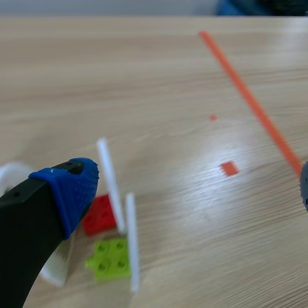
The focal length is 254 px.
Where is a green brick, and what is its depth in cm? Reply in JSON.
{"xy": [110, 259], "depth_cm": 22.9}
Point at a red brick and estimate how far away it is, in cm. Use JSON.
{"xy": [98, 215], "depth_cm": 24.7}
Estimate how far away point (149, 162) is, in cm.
30.5
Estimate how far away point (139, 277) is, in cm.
23.2
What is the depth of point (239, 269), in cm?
25.5
